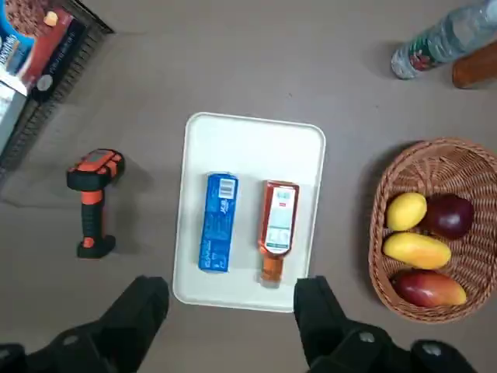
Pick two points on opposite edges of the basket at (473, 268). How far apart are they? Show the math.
Real size ≈ 34.2 cm
Edge pixels: (432, 141), (432, 322)
Apparent size = 322 - 141 = 181 px
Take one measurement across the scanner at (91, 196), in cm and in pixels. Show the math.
Real size ≈ 19.5 cm
Edge pixels: (84, 258), (97, 149)
Apparent size = √((97 - 84)² + (258 - 149)²) = 110 px
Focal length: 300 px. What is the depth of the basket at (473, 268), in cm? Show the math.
Distance = focal length · real size / apparent size = 300 · 34.2 / 181 = 56.7 cm
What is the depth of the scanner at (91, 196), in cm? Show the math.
Distance = focal length · real size / apparent size = 300 · 19.5 / 110 = 53.2 cm
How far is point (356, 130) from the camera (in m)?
0.577
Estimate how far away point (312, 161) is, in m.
0.582
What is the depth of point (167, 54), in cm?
55.3
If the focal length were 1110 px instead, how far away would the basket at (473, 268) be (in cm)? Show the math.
Distance = focal length · real size / apparent size = 1110 · 34.2 / 181 = 209.7 cm
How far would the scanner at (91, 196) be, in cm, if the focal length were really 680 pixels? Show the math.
Distance = focal length · real size / apparent size = 680 · 19.5 / 110 = 120.5 cm
